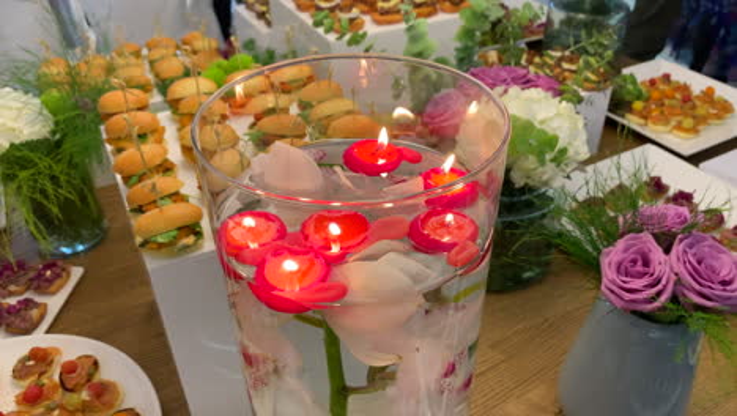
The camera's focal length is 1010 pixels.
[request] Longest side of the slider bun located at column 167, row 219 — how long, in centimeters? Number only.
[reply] 5.8
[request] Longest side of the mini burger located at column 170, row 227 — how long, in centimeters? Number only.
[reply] 5.5
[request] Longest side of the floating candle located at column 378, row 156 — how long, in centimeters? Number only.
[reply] 5.4
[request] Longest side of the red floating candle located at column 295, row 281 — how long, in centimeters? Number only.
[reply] 5.5
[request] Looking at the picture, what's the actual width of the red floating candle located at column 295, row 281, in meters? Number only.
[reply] 0.039
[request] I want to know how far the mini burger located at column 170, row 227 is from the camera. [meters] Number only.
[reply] 0.836
